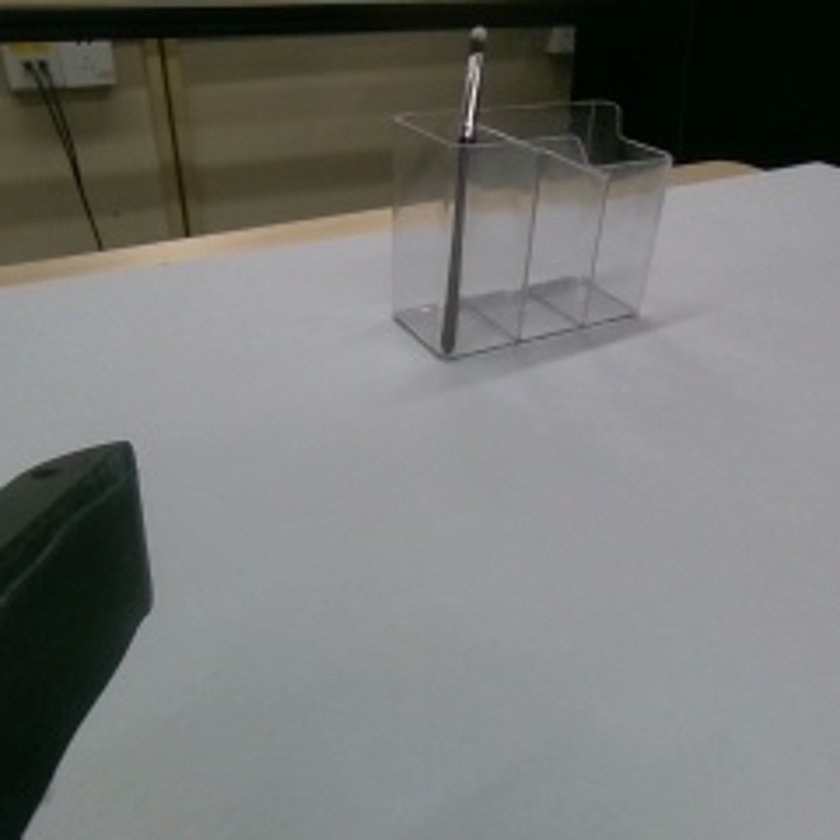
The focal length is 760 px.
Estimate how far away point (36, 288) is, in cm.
41.3
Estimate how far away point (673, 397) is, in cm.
34.4
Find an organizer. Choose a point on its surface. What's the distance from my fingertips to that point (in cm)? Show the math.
Where the fingertips would meet: pixel (489, 470), depth ≈ 11.4 cm
Organizer: pixel (523, 204), depth ≈ 33.5 cm
Ahead = object depth - fingertip depth = 33.5 - 11.4 = 22.1 cm
Right of the fingertips ≈ 3.4 cm
Down from the fingertips ≈ -10.3 cm
Distance = sqrt(ahead^2 + right^2 + down^2) = sqrt(22.1^2 + 3.4^2 + (-10.3)^2) = 24.6 cm
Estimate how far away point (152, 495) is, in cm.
27.4
